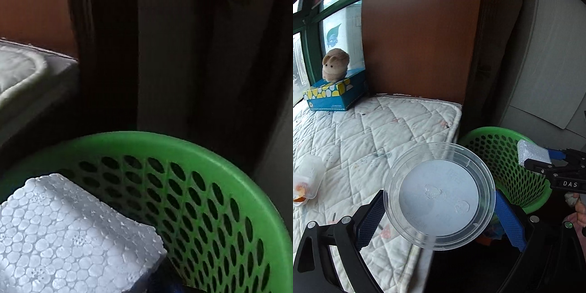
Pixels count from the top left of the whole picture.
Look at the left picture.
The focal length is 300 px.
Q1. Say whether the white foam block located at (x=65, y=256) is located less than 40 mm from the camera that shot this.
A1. no

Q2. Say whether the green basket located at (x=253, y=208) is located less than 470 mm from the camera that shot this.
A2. yes

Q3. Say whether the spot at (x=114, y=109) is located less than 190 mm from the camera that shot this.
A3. no

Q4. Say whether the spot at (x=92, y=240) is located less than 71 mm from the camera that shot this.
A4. no

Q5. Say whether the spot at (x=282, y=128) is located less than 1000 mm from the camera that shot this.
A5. yes

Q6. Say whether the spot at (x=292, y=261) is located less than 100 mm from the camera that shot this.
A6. no

